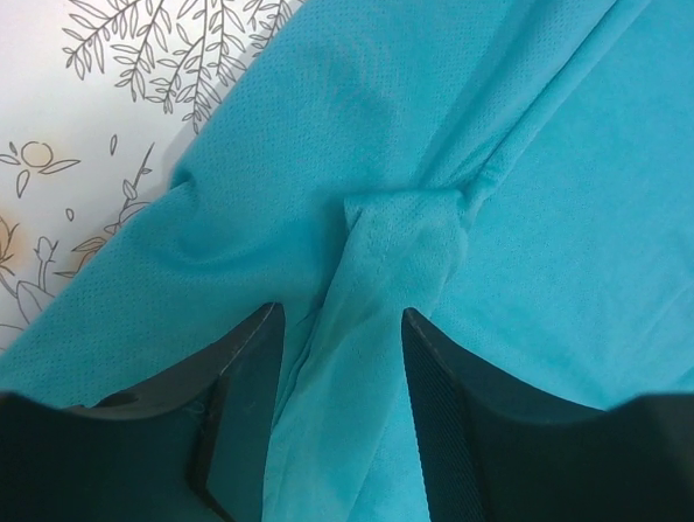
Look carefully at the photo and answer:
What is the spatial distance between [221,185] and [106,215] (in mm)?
37

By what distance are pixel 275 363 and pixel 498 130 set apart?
0.119 meters

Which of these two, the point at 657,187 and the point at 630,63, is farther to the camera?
the point at 657,187

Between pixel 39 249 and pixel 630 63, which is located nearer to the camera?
pixel 39 249

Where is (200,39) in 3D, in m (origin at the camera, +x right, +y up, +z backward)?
(-0.044, 0.066, -0.135)

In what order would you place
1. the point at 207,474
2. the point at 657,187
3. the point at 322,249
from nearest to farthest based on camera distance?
the point at 207,474
the point at 322,249
the point at 657,187

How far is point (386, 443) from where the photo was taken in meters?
0.204

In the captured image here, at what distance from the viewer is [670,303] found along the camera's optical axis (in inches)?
9.91

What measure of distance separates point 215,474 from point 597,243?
0.206 metres

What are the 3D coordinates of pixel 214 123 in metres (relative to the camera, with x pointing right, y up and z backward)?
(-0.040, 0.041, -0.135)

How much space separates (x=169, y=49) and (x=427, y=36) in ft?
0.278

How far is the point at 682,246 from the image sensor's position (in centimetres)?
24.3

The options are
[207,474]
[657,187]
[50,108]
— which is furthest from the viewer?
[657,187]

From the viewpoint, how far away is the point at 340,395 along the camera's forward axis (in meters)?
0.176

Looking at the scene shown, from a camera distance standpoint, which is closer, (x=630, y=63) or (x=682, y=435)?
(x=682, y=435)

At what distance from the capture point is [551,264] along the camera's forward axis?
0.212 meters

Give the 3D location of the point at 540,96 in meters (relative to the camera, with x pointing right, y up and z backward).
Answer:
(0.075, 0.064, -0.177)

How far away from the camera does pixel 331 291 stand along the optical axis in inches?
6.18

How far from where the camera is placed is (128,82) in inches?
5.20

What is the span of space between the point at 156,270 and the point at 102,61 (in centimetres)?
6.1

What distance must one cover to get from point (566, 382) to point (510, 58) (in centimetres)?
16.2

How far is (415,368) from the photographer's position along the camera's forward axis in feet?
0.388

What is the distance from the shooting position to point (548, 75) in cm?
17.6
